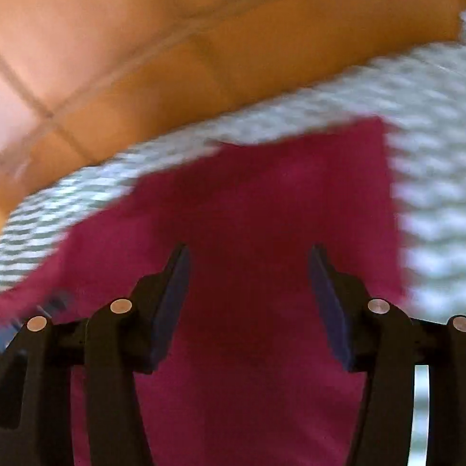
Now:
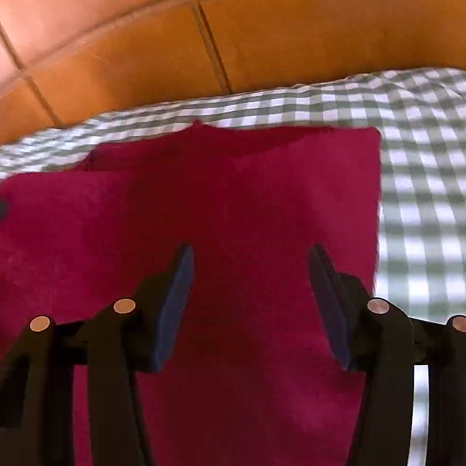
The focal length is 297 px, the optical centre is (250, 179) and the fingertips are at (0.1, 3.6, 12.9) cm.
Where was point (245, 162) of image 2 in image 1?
[264, 171]
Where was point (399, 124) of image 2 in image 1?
[399, 109]
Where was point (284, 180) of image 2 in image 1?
[298, 183]
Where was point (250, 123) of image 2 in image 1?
[265, 131]
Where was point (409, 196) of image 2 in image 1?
[417, 181]
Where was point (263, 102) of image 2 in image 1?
[275, 110]
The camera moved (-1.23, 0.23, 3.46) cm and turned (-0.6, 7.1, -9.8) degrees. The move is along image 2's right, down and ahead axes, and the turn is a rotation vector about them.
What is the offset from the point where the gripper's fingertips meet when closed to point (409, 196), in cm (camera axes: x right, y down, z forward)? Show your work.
Same point in image 1: (417, 181)
Lens distortion: large, but it has little effect on this depth
Without the rotation = (417, 181) rotated by (0.6, -7.1, 9.8) degrees = (369, 202)
Shift in x = 369 - 409 = -40 px
Pixels from centre = 369 - 250 = 119 px
Depth = (focal length × move right - pixels from centre × move ahead) / shift = (297 × (-1.23) - 119 × 3.46) / (-40) = (-365.31 - 411.74) / (-40) = -777.05 / (-40) = 19.4 cm
Right of the camera ≈ 11.6 cm
Down from the camera ≈ 1.2 cm
Offset = (right, down, depth) - fingertips = (11.6, 1.2, 19.4) - (0.1, 3.6, 12.9) = (11.5, -2.4, 6.5) cm
Would the fingertips close on that exact spot? no
